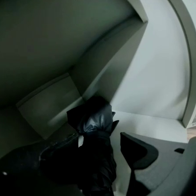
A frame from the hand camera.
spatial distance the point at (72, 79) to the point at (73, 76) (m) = 0.036
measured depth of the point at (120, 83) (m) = 0.161
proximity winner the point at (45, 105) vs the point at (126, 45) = point at (126, 45)
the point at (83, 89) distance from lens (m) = 0.307
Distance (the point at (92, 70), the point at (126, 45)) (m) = 0.122
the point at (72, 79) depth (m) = 0.333
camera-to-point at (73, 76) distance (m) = 0.303
